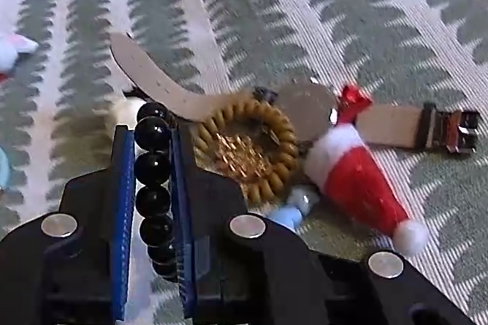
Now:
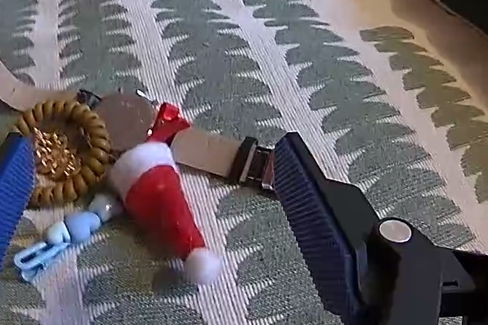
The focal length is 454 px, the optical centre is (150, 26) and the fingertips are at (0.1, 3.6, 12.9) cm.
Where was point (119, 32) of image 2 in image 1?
[277, 24]
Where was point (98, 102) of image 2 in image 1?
[275, 97]
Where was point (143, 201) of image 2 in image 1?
[343, 185]
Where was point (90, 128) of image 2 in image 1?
[275, 125]
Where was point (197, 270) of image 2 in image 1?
[406, 243]
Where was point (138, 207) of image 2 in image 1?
[338, 192]
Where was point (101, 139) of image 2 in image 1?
[288, 133]
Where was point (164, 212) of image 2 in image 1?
[366, 193]
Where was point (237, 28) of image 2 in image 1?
out of view
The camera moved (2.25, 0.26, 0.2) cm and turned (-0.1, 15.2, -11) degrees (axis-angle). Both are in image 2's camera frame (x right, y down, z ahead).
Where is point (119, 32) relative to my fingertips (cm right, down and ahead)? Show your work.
In image 1: (277, 24)
Lens distortion: too large to triangulate
Depth ≈ 27.9 cm
Right of the camera = (x - centre x) · depth / focal length = (119 - 150) · 27.9 / 454 = -1.9 cm
Down from the camera = (y - centre y) · depth / focal length = (32 - 26) · 27.9 / 454 = 0.4 cm
Offset = (right, down, depth) - fingertips = (-1.9, 0.4, 27.9) - (0.1, 3.6, 12.9) = (-2.0, -3.2, 15.0) cm
Between the fingers? no
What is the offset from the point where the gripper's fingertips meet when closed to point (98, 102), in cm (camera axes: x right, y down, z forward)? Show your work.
In image 1: (275, 97)
Lens distortion: too large to triangulate
Depth ≈ 23.5 cm
Right of the camera = (x - centre x) · depth / focal length = (98 - 150) · 23.5 / 454 = -2.7 cm
Down from the camera = (y - centre y) · depth / focal length = (102 - 26) · 23.5 / 454 = 3.9 cm
Offset = (right, down, depth) - fingertips = (-2.7, 3.9, 23.5) - (0.1, 3.6, 12.9) = (-2.8, 0.3, 10.6) cm
Between the fingers? no
